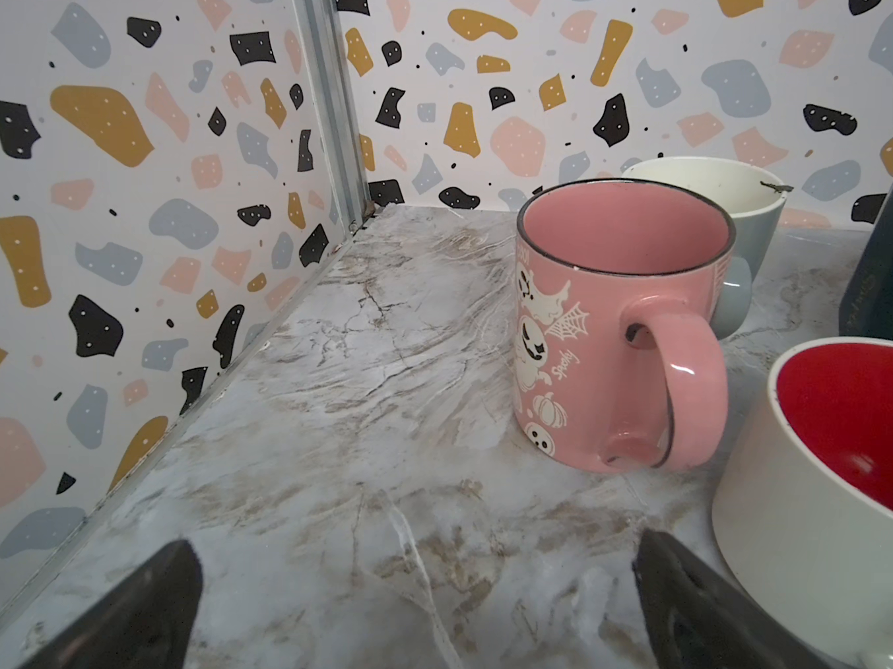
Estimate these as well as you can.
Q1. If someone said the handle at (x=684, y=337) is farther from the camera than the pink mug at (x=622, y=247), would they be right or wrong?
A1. wrong

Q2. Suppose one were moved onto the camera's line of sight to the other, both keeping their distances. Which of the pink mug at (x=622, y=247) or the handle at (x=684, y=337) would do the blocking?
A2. the handle

